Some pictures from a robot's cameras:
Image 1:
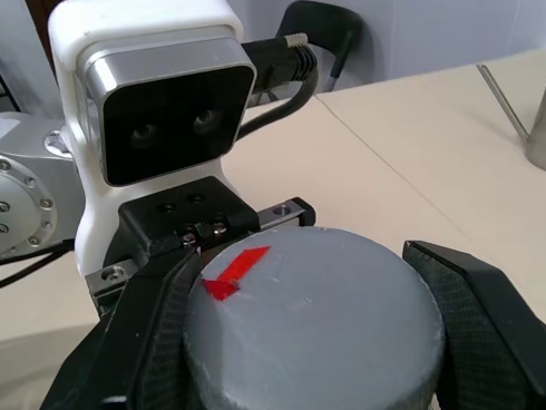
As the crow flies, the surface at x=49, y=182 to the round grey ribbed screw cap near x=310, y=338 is 15.1 cm.
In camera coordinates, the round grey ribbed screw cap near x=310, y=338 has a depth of 7.2 cm.
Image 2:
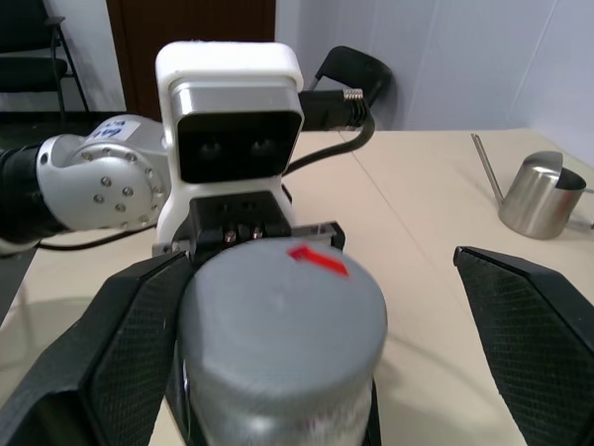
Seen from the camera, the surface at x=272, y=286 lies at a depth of 9.4 cm.
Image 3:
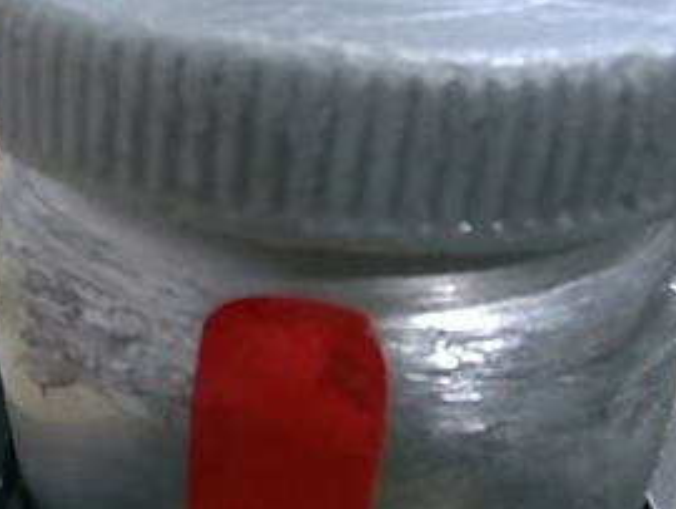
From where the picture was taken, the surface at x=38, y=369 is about 5.9 cm away.
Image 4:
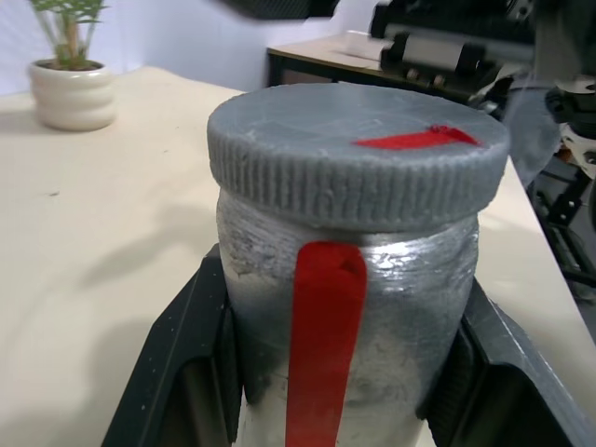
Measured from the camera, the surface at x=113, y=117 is 56.6 cm away.
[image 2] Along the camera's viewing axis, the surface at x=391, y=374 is 30.1 cm out.
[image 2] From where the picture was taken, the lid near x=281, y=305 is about 8.9 cm away.
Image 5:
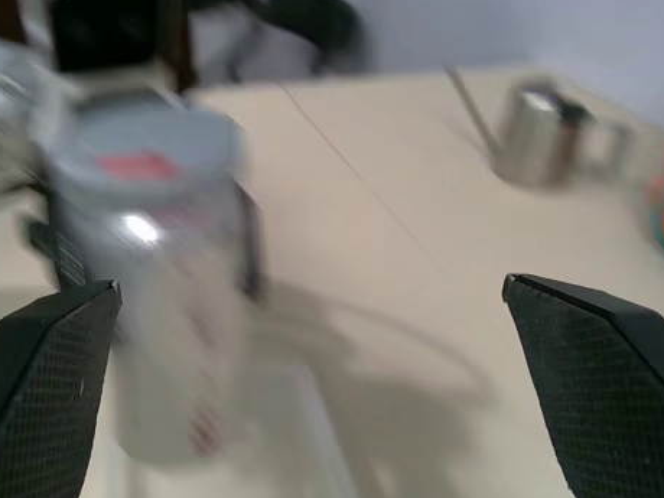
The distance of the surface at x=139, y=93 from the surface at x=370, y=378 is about 21.4 cm.
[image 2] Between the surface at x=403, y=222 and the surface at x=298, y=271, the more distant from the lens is the surface at x=403, y=222.
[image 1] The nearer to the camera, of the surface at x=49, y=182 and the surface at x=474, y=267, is the surface at x=474, y=267.
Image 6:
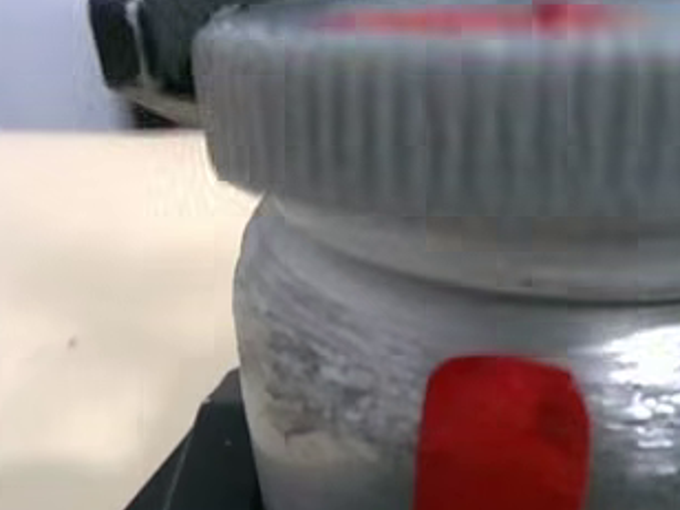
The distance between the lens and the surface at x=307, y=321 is 5.8 cm.
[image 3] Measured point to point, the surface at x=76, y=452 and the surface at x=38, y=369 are 0.6 cm apart.
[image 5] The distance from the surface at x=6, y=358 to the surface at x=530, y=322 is 7.9 cm.
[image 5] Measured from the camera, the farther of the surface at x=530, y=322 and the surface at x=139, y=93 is the surface at x=139, y=93.
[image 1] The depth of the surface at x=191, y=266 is 8.7 cm.
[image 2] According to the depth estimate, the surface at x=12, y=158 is 22.0 cm from the camera.
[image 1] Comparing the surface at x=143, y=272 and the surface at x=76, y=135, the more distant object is the surface at x=76, y=135.
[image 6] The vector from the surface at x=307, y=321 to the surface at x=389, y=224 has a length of 0.9 cm.
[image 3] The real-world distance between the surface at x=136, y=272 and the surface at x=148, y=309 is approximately 0.2 cm.
